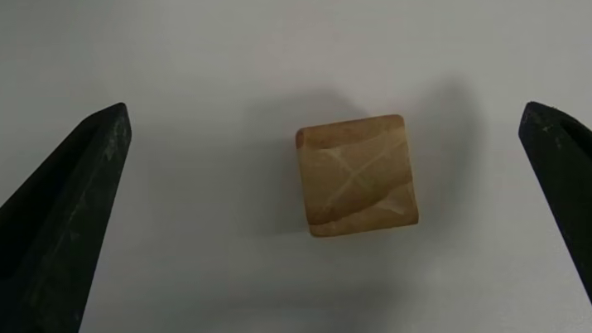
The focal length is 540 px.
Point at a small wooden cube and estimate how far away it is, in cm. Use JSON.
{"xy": [357, 175], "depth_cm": 12.6}
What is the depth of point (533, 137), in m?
0.121
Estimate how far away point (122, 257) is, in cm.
15.3
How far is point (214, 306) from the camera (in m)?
0.151
